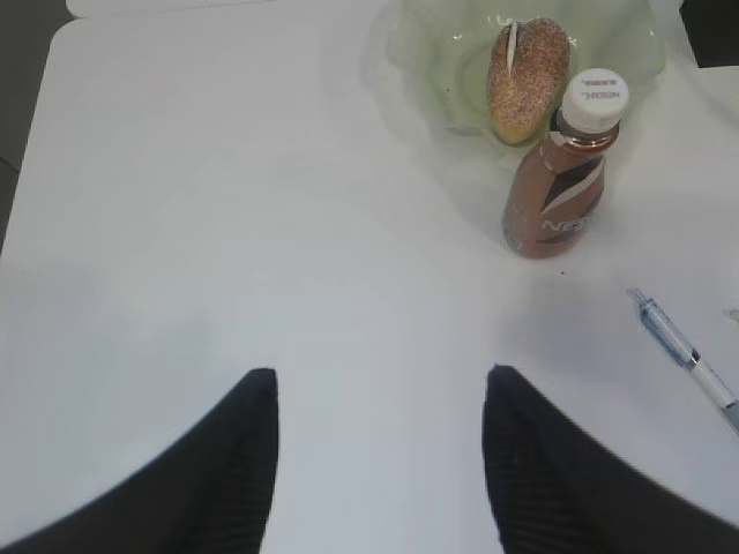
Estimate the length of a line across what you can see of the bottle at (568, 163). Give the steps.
Physical span ≈ 4.5 cm
Opposite edges: (531, 151), (603, 175)
Span in the image = √((603 − 531)² + (175 − 151)²) = 76 px
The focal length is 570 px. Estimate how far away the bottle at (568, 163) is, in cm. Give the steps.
Depth = focal length × physical span / span in the image = 570 × 4.5 / 76 = 33.8 cm
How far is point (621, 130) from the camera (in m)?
0.479
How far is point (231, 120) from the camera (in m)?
0.514
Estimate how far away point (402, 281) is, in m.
0.437
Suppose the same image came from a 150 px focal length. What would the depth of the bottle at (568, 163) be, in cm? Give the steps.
Depth = focal length × physical span / span in the image = 150 × 4.5 / 76 = 8.9 cm
